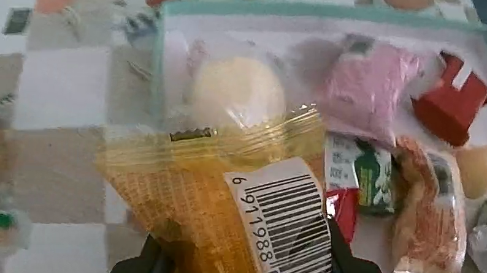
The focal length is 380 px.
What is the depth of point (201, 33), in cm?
24.9
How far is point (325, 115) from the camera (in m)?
0.211
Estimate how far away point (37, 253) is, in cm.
18.9
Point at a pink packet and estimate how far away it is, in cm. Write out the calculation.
Pixel: (364, 86)
Edge pixels: (328, 76), (400, 102)
Size in the image = √((400 - 328)² + (102 - 76)²) = 77 px
Physical size ≈ 4.5 cm
Depth = focal length × physical size / size in the image = 380 × 4.5 / 77 = 22.2 cm
